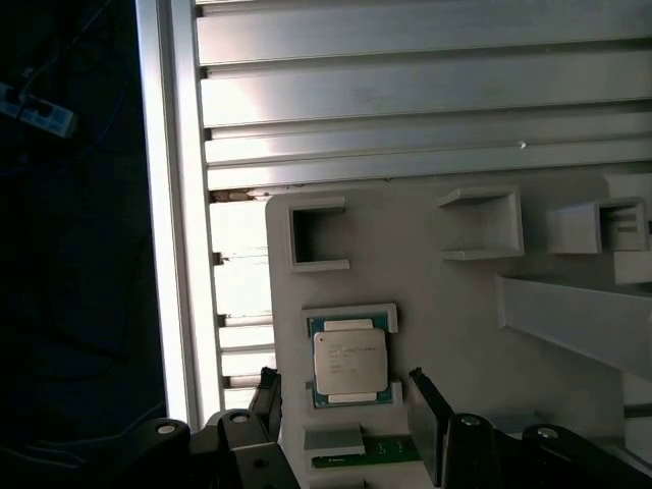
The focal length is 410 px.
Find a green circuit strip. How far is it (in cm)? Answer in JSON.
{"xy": [392, 448], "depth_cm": 23.8}
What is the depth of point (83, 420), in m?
1.089
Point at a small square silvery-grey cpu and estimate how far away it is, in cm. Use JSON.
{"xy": [349, 357], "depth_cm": 23.7}
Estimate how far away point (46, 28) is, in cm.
107.8
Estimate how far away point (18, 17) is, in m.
1.078
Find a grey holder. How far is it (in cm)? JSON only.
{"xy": [487, 211], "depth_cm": 24.3}
